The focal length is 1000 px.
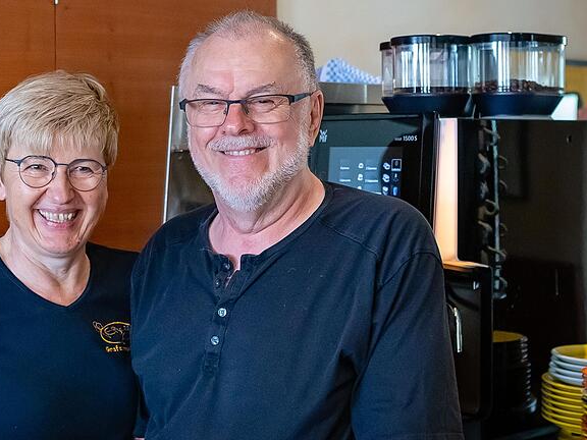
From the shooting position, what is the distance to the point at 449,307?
167 cm

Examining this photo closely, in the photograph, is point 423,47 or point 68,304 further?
point 423,47

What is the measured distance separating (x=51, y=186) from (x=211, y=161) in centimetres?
32

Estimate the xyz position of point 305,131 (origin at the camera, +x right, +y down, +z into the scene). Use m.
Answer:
(0.02, -0.14, 1.54)

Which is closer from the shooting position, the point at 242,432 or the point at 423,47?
the point at 242,432

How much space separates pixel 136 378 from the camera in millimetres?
1711

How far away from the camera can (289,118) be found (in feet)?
4.93

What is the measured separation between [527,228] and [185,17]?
1260mm

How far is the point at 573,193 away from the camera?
2033 millimetres

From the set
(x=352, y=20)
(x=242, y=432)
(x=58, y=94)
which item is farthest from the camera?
(x=352, y=20)

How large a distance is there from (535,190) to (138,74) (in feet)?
3.93

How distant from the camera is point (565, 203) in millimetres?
2027

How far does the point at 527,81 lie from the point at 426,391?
37.5 inches

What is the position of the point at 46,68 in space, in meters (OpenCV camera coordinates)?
(-0.63, -0.39, 2.55)

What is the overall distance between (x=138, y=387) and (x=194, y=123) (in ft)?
1.60

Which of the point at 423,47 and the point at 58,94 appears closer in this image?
the point at 58,94

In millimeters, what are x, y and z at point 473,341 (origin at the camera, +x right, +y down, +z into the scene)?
(303, 205, 1689)

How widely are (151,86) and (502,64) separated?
1051 millimetres

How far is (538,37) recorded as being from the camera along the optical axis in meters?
2.10

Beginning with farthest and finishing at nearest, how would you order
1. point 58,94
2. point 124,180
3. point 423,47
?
point 124,180 → point 423,47 → point 58,94

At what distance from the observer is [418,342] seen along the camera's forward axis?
1361 mm

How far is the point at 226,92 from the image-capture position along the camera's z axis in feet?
4.86

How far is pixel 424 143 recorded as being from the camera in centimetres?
180
